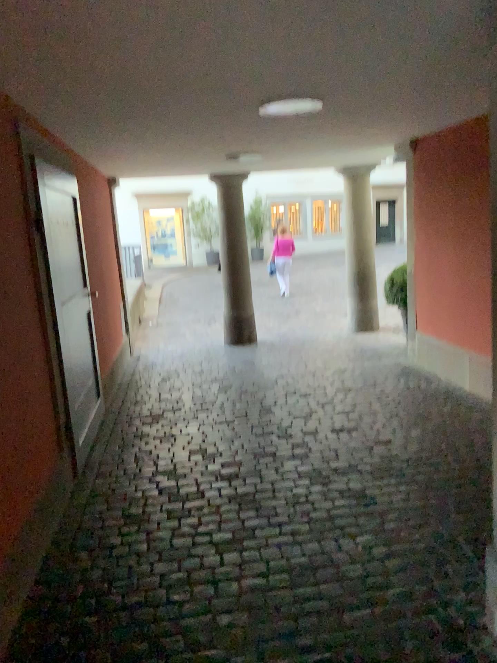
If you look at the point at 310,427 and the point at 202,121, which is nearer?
the point at 310,427

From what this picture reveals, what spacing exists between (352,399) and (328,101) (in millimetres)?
2136

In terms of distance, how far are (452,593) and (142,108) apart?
9.91 feet

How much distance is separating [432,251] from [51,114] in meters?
3.19

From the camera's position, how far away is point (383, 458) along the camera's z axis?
3.15m

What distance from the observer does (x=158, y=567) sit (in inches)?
89.1

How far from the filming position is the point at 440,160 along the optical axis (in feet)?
14.9

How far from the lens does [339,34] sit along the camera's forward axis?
216 centimetres

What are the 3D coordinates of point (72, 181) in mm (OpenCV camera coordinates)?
(-1185, -968, 3725)

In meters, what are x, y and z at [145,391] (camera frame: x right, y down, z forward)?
(-0.91, 0.60, 4.91)

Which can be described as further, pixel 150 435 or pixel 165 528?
pixel 150 435

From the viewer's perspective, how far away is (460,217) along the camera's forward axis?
14.6 ft

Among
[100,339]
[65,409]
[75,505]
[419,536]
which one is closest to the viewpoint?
[419,536]

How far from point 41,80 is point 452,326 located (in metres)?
3.74

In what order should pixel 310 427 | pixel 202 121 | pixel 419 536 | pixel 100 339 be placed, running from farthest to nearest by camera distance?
pixel 100 339
pixel 202 121
pixel 310 427
pixel 419 536

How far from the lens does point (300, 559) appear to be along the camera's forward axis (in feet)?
7.38

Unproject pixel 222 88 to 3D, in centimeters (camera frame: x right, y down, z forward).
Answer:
(-13, -126, 294)

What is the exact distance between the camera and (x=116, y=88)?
2.78 metres

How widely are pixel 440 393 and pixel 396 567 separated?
2260 millimetres

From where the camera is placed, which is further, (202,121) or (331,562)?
(202,121)

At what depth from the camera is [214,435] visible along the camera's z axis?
3686 mm

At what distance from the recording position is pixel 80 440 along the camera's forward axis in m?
3.67

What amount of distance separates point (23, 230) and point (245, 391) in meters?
2.50
